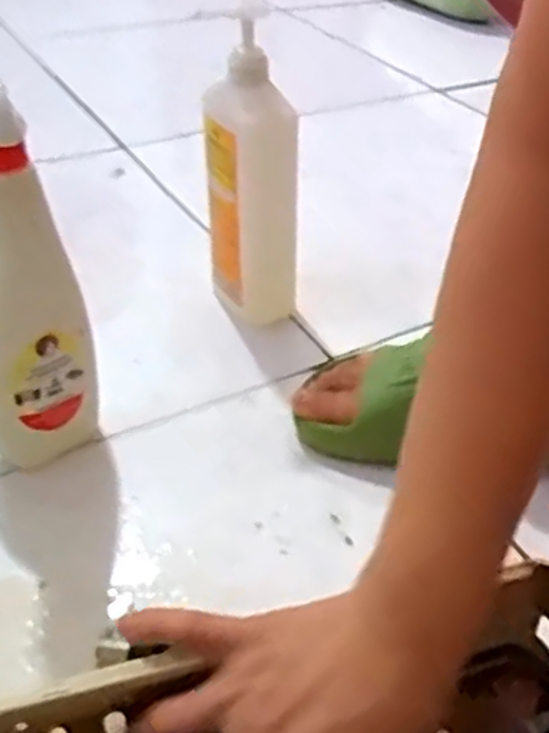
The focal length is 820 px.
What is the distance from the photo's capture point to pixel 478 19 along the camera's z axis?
144.1cm

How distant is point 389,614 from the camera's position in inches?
13.08

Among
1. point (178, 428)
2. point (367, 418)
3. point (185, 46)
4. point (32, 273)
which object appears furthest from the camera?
point (185, 46)

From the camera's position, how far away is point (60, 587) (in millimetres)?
523

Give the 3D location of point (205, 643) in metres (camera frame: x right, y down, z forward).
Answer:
(-0.027, 0.116, 0.369)

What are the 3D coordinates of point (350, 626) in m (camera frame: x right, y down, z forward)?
(0.032, 0.104, 0.341)

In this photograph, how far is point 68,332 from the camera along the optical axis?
563 mm

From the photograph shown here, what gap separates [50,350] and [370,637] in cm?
31.0

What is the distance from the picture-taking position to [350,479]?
578mm

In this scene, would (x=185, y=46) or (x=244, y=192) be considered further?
(x=185, y=46)

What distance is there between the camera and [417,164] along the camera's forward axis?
3.205 feet

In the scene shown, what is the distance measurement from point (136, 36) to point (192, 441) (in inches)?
43.47

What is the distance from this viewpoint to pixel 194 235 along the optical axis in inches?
41.61

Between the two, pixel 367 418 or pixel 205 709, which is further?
pixel 367 418

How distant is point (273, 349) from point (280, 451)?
0.476 feet

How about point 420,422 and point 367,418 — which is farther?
point 367,418

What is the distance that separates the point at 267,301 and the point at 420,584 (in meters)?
0.405

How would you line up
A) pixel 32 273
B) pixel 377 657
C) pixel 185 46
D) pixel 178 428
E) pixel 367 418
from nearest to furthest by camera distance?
pixel 377 657 < pixel 32 273 < pixel 367 418 < pixel 178 428 < pixel 185 46

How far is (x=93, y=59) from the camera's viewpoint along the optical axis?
1.446m

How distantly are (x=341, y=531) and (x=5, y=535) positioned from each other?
0.209 metres

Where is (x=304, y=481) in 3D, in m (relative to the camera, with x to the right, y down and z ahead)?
(0.023, 0.078, 0.583)

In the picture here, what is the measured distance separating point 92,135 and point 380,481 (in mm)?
671

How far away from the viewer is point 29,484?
0.585 metres
